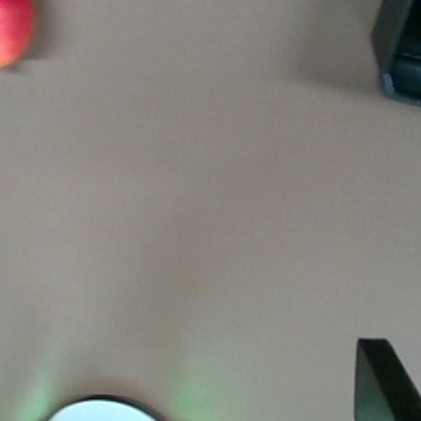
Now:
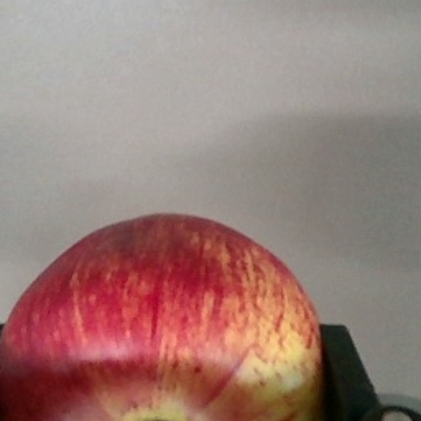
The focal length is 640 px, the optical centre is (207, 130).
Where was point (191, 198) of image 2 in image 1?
out of view
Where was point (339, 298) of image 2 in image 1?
out of view
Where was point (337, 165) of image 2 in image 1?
out of view
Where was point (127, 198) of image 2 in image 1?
out of view
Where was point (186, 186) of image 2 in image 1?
out of view
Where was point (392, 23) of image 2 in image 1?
out of view
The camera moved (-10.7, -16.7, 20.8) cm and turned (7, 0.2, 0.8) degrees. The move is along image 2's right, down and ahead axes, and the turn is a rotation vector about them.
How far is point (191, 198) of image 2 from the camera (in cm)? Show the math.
Match in image 1: out of view, so can't triangulate
Estimated depth ≈ 30.6 cm
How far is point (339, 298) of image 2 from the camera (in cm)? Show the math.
Match in image 1: out of view, so can't triangulate
Estimated depth ≈ 31.5 cm
